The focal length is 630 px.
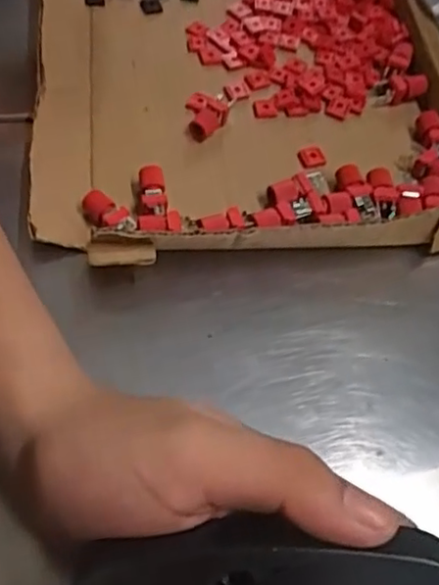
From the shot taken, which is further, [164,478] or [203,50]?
[203,50]

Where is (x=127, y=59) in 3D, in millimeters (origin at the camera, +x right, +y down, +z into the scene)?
(-61, -155, 413)

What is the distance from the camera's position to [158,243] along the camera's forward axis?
31.8 centimetres

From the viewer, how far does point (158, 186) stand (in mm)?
349

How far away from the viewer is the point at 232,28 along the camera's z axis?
0.442 metres

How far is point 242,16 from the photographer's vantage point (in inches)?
17.91

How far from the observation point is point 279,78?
0.423m

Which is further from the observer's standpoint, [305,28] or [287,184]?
[305,28]

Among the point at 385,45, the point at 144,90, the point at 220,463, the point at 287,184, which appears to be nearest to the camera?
the point at 220,463

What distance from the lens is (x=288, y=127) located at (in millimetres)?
404

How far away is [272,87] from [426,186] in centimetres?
12.1

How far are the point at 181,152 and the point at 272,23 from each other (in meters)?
0.140

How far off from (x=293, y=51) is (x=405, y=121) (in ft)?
0.301

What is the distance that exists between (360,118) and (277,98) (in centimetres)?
5.4

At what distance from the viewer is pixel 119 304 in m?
0.352

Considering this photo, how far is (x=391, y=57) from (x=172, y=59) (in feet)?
0.478

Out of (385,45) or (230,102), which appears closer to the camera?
(230,102)

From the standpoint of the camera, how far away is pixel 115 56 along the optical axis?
41.3 centimetres

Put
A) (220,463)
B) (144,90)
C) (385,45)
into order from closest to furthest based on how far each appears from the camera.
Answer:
(220,463) < (144,90) < (385,45)

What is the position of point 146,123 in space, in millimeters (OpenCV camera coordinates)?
(-46, -105, 389)

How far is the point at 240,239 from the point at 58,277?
101 mm

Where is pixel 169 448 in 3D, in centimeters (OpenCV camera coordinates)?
(-1.4, 4.2, 17.1)

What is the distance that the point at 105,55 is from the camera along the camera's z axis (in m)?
0.413
